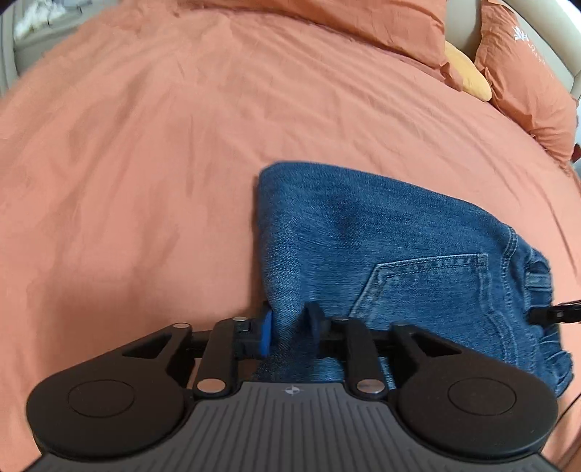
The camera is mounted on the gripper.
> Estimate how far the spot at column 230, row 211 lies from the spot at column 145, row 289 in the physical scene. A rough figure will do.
3 inches
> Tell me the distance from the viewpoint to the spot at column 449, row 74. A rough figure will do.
19 inches
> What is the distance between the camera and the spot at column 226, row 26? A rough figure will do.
14 inches
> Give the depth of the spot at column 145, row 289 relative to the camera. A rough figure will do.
6 inches
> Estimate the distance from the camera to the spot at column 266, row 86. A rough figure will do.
11 inches
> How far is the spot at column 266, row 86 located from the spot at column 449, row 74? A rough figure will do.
21 inches
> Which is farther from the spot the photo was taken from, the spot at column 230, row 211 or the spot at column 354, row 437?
the spot at column 230, row 211
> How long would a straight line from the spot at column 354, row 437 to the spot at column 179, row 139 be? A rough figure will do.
9 inches
